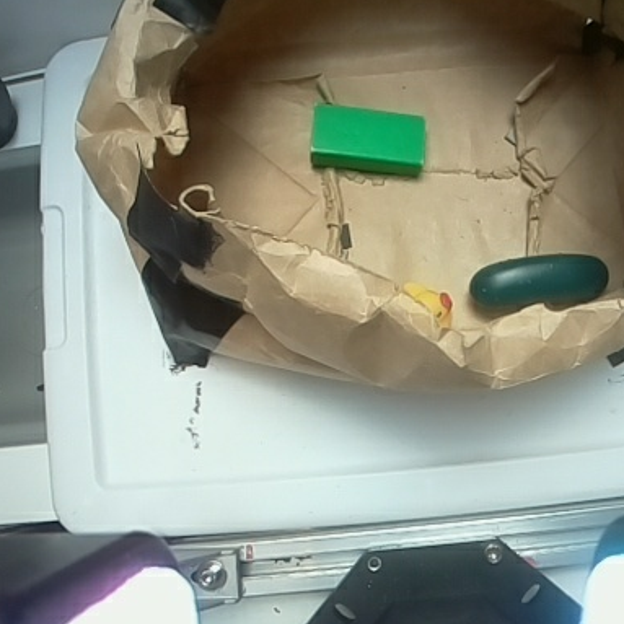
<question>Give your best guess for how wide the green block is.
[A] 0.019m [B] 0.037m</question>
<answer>[B]</answer>
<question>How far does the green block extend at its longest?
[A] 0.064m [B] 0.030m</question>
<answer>[A]</answer>
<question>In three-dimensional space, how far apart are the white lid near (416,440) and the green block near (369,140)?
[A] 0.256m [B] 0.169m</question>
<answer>[B]</answer>
